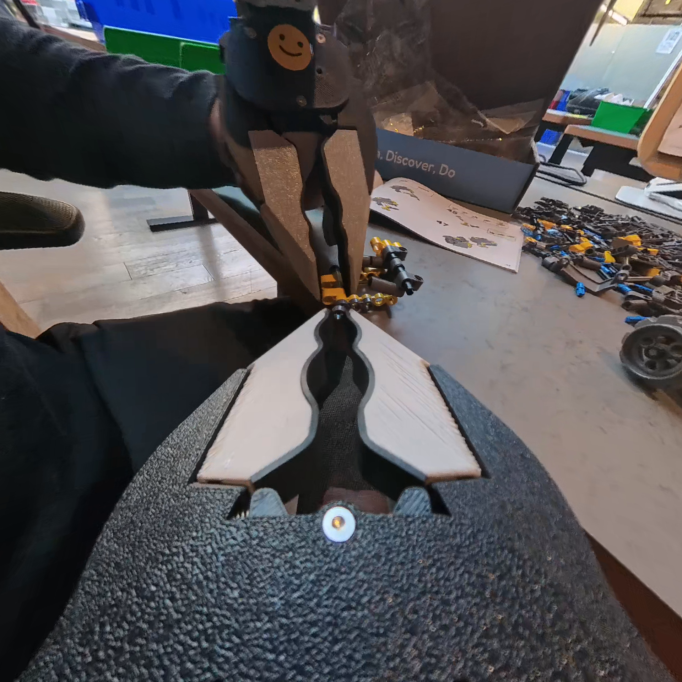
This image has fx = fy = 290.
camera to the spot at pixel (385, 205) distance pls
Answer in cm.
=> 29.0 cm
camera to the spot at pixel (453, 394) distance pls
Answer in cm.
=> 8.6 cm
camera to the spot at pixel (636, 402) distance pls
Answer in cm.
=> 15.5 cm
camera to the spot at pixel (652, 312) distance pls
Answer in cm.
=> 21.8 cm
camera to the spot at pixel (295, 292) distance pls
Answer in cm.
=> 21.5 cm
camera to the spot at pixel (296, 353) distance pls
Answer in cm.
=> 10.2 cm
